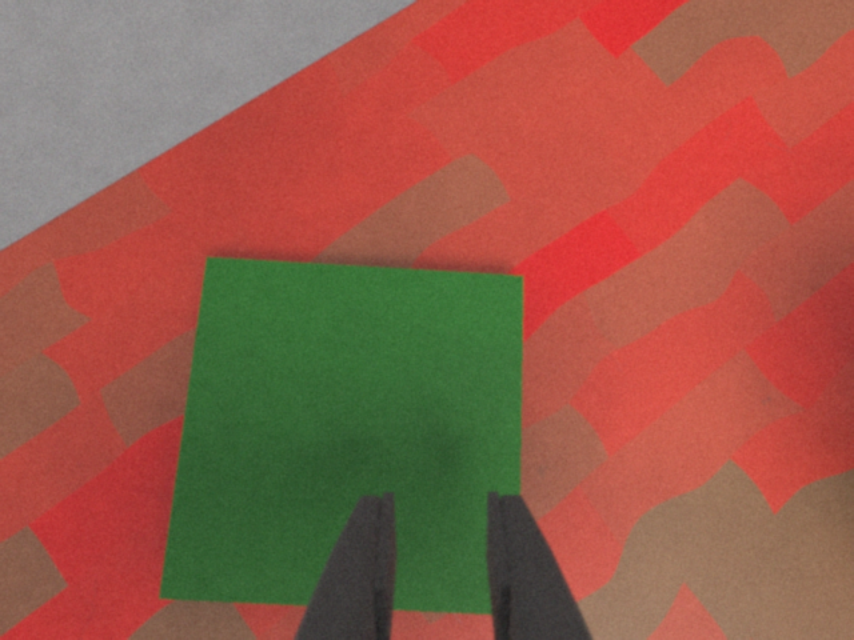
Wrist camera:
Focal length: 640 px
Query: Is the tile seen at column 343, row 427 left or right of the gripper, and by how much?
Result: left by 0.024 meters
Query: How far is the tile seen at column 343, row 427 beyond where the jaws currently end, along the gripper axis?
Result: about 0.033 meters
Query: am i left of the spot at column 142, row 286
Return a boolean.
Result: false
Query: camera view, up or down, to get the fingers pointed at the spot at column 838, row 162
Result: up
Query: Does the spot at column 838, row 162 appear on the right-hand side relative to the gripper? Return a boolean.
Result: true
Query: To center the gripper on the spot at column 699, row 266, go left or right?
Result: right
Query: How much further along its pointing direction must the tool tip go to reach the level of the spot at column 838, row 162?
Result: about 0.095 meters
